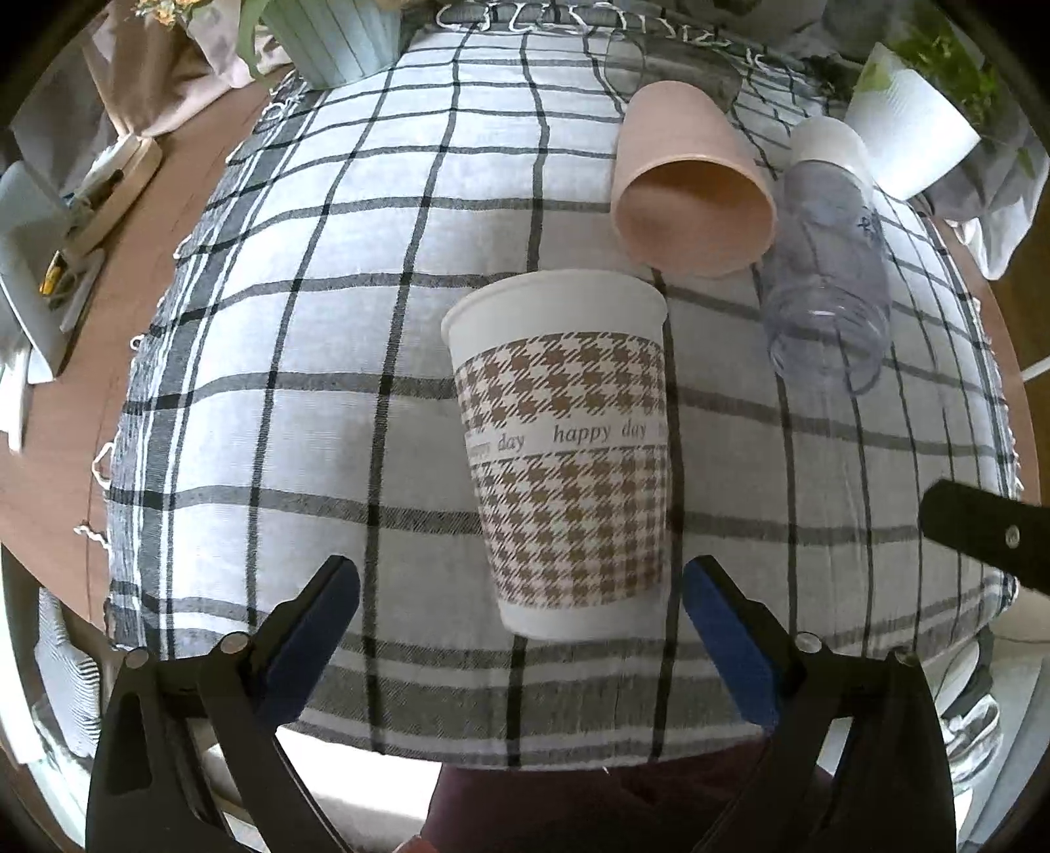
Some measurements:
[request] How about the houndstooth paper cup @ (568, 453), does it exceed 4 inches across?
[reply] no
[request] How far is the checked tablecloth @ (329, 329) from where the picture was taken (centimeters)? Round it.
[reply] 17 centimeters
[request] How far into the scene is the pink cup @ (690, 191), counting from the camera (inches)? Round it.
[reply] 6 inches
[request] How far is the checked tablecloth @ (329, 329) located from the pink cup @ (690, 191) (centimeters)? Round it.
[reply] 19 centimeters
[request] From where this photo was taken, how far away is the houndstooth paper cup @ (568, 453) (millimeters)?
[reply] 95 millimeters
